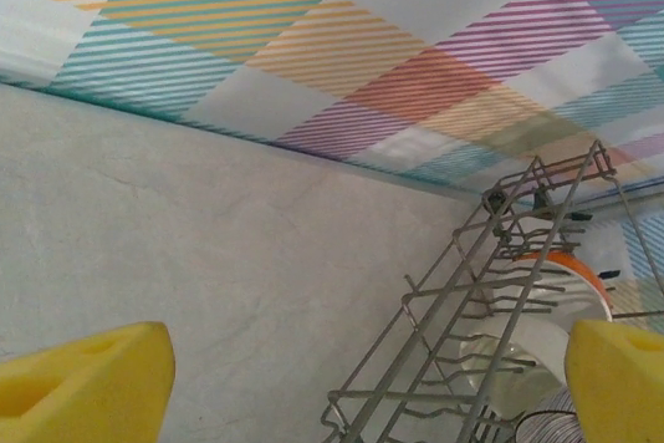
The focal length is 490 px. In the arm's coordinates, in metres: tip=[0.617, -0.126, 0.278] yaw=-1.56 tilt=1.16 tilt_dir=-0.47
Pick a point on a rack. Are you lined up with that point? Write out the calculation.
Rack: at (425, 372)
Going straight down, the gripper lands at: (12, 397)
Error right in the picture: about 0.328 m
Error up in the picture: about 0.029 m
Picture right, in the arm's axes = (cos(yaw), sin(yaw)) = (cos(-1.56), sin(-1.56)) = (0.011, -1.000)
Picture up, in the arm's axes = (-sin(yaw), cos(yaw)) = (1.000, 0.011)
Move = error right * picture right + error up * picture up = 0.328 * (0.011, -1.000) + 0.029 * (1.000, 0.011) = (0.033, -0.328) m
Goal = tip + move = (0.617, -0.126) + (0.033, -0.328) = (0.650, -0.454) m
Distance to move = sqrt(0.033^2 + (-0.328)^2) = 0.330 m
Lined up (within 0.02 m)? 0.330 >= 0.02, so no
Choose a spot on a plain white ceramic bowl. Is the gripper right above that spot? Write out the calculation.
Plain white ceramic bowl: at (539, 341)
Going straight down, the gripper lands at: (12, 397)
Error right in the picture: about 0.358 m
Error up in the picture: about 0.049 m
Picture right, in the arm's axes = (cos(yaw), sin(yaw)) = (cos(-1.56), sin(-1.56)) = (0.011, -1.000)
Picture up, in the arm's axes = (-sin(yaw), cos(yaw)) = (1.000, 0.011)
Move = error right * picture right + error up * picture up = 0.358 * (0.011, -1.000) + 0.049 * (1.000, 0.011) = (0.053, -0.357) m
Goal = tip + move = (0.617, -0.126) + (0.053, -0.357) = (0.670, -0.483) m
Distance to move = sqrt(0.053^2 + (-0.357)^2) = 0.361 m
Lined up (within 0.02 m)? 0.361 >= 0.02, so no
